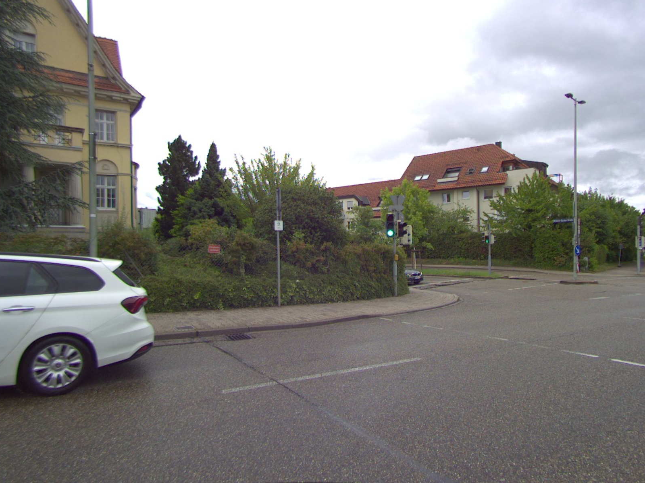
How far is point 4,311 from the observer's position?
12.6 ft

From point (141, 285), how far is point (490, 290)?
1582cm

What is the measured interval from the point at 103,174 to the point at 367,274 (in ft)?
50.5

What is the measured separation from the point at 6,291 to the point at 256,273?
23.7ft

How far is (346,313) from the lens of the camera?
9512 mm

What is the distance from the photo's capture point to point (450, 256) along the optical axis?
42.1 meters

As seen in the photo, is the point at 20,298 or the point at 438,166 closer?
the point at 20,298

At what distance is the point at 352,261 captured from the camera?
14155mm

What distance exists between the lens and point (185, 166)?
894 inches

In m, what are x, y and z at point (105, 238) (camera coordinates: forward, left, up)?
(9.10, 5.06, 0.06)

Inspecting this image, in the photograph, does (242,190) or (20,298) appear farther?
(242,190)

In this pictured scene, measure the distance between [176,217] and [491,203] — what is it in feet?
96.6

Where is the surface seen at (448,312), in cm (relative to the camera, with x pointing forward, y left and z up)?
(1024, -322, -175)

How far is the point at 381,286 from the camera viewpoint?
14.1m

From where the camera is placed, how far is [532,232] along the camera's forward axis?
3619cm

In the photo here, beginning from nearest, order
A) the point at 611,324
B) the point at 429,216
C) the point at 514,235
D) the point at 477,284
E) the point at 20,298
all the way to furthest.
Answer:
the point at 20,298 < the point at 611,324 < the point at 477,284 < the point at 514,235 < the point at 429,216

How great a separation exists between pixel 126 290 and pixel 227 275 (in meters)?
5.54

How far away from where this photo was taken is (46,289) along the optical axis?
420 centimetres

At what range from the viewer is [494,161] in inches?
1890

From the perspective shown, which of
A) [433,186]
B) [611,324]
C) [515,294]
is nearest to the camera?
[611,324]

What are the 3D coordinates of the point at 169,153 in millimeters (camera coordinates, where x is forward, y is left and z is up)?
(21748, 8447, 4702)

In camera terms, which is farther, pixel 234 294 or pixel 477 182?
pixel 477 182

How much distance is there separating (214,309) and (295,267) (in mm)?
3463
